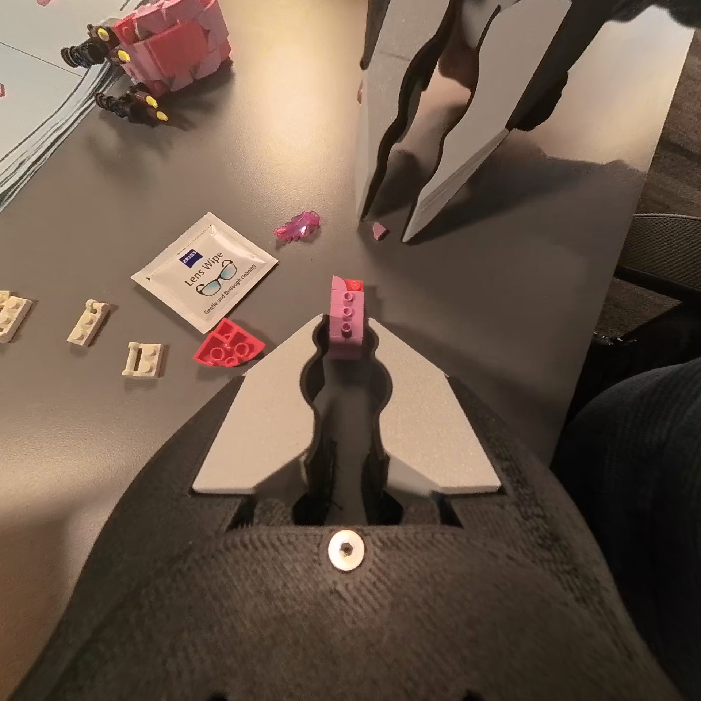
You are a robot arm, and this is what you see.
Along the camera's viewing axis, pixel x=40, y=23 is 7 in out.
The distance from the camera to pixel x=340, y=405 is 6 in.
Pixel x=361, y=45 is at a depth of 9 in.
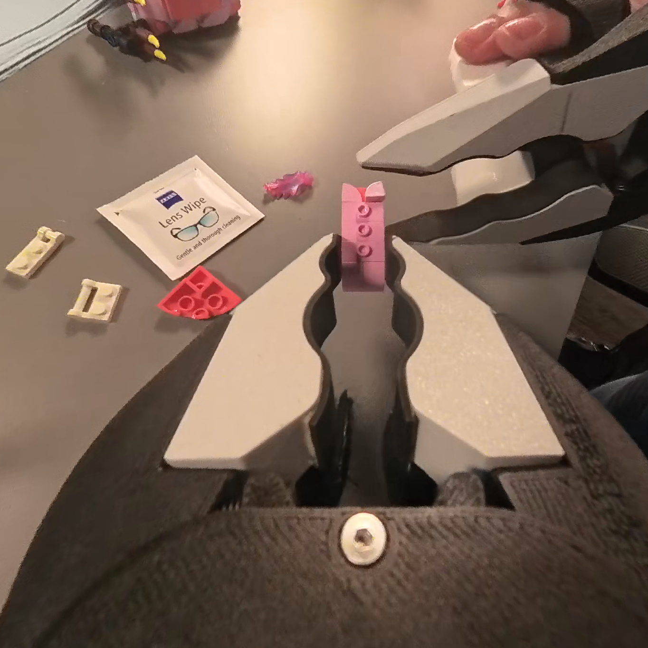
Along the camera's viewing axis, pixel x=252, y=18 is 10 in out.
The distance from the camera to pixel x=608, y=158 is 6 in.
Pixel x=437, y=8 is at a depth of 11 in.
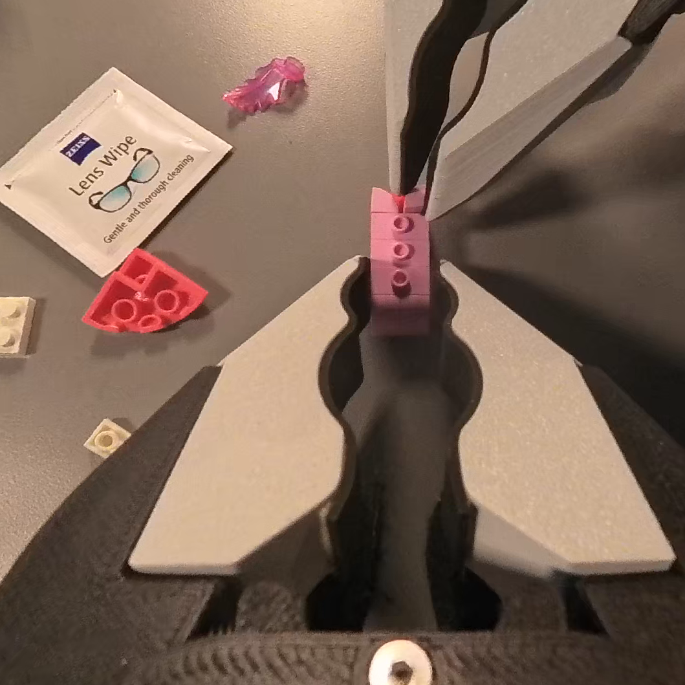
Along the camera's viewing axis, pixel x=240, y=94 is 7 in out.
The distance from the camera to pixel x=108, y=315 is 6 in.
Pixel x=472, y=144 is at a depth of 4 in.
